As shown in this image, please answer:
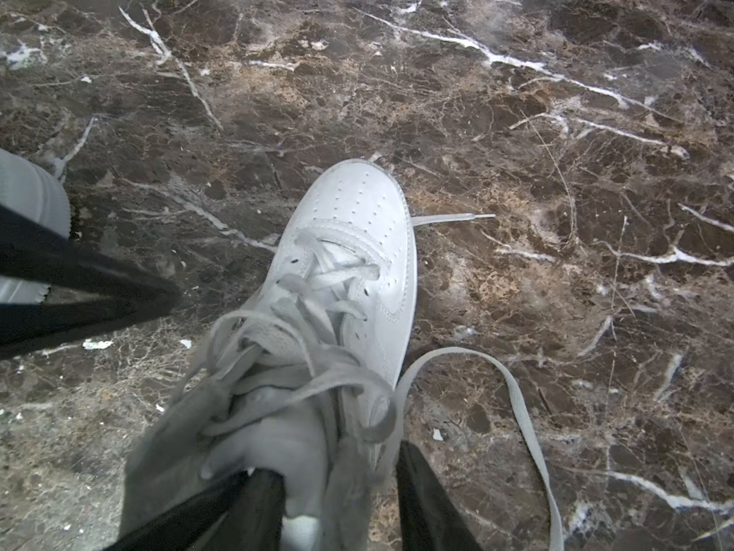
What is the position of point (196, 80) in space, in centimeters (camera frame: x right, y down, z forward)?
(-15.4, -16.2, 26.6)

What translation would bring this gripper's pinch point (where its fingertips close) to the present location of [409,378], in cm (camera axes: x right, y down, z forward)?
(3.7, 1.3, 12.1)

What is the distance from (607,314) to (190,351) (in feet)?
1.008

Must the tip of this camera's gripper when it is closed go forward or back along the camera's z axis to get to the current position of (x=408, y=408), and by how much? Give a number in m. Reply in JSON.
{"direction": "forward", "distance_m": 0.115}

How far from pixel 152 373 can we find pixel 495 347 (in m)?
0.236

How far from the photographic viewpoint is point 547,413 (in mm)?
222

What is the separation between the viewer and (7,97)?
0.766ft

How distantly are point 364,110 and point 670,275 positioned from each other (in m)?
0.281

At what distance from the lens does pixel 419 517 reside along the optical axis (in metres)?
0.069

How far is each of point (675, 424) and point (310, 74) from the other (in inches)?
15.07

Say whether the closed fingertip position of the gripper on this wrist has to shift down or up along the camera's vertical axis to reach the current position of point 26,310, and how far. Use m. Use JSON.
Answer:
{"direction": "up", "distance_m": 0.043}

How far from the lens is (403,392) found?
210mm

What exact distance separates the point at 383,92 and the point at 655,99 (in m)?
0.270

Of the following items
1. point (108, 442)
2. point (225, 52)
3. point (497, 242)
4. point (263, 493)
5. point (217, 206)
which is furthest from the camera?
point (225, 52)

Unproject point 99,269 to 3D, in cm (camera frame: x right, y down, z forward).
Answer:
(-7.7, -0.2, 8.2)

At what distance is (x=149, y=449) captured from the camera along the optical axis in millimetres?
79

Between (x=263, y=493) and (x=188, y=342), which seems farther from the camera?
(x=188, y=342)

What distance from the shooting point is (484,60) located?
322 mm

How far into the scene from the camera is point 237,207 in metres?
0.235

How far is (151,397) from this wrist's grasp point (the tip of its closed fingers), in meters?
0.161

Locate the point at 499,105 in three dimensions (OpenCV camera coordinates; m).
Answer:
(0.122, -0.148, 0.306)

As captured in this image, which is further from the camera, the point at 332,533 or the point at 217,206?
the point at 217,206

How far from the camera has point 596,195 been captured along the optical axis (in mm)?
288

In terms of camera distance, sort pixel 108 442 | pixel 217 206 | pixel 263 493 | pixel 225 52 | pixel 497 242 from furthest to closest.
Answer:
pixel 225 52 → pixel 497 242 → pixel 217 206 → pixel 108 442 → pixel 263 493

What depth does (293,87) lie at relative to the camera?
279mm

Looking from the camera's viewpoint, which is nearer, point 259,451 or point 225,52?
point 259,451

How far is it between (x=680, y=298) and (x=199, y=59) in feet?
1.467
